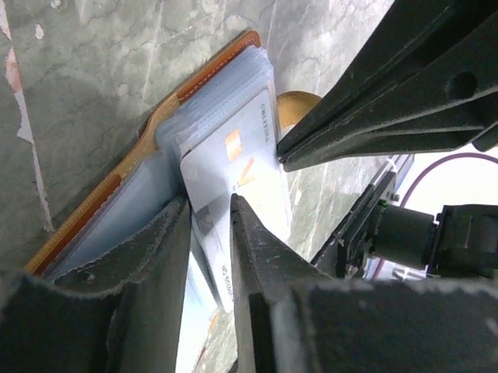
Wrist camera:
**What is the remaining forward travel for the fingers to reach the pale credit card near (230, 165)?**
Approx. 0.014 m.

